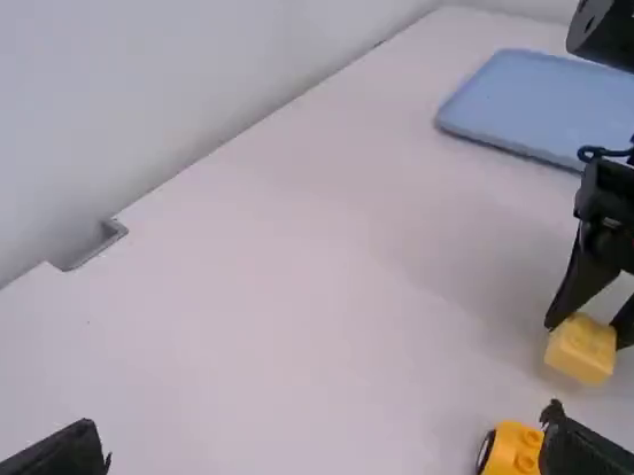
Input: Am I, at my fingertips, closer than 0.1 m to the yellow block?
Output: no
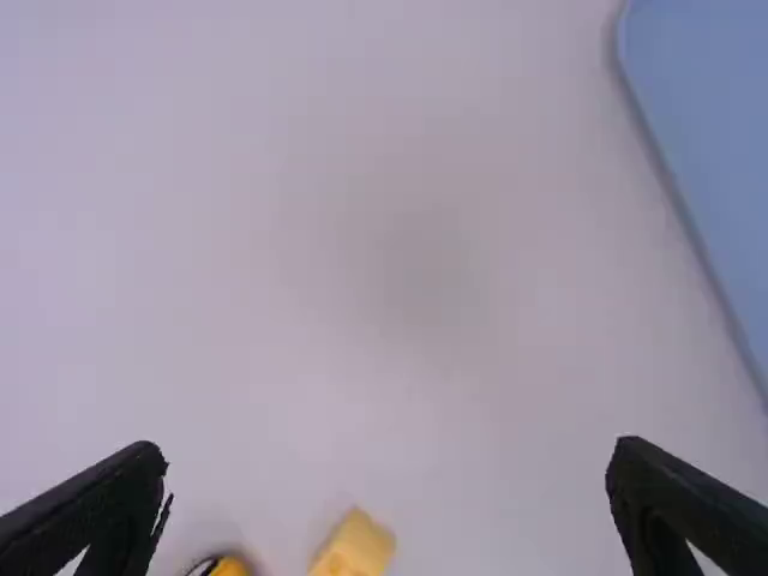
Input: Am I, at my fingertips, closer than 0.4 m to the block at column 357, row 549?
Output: yes
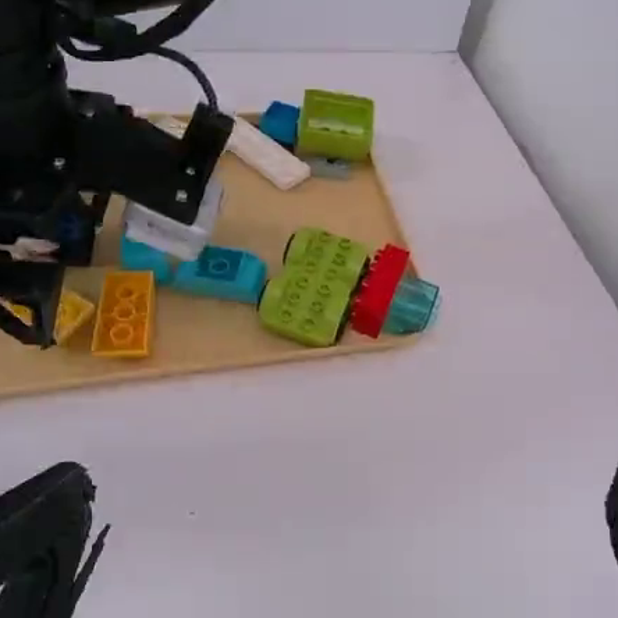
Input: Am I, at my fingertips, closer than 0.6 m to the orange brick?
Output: yes
